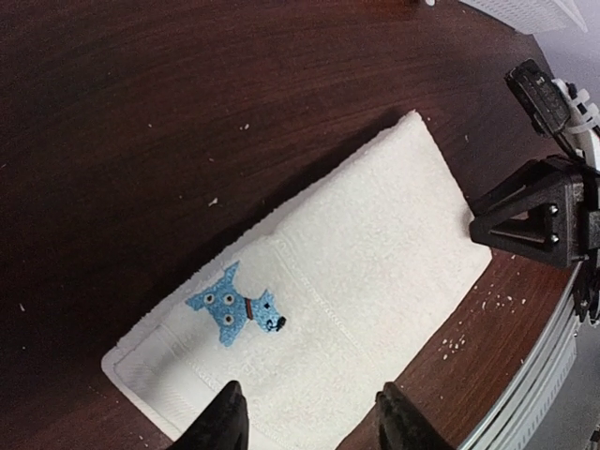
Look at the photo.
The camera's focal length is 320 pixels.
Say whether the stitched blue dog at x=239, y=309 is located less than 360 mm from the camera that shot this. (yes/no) Yes
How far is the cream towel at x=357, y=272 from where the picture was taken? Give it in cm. The camera is 17.6 cm from the cream towel at x=357, y=272.
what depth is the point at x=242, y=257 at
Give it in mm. Its depth is about 150 mm.
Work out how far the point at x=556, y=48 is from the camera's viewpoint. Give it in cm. Its depth is about 38.2 cm.
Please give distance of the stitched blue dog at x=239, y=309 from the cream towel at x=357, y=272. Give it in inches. roughly 2.7 in
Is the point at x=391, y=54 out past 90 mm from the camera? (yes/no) Yes
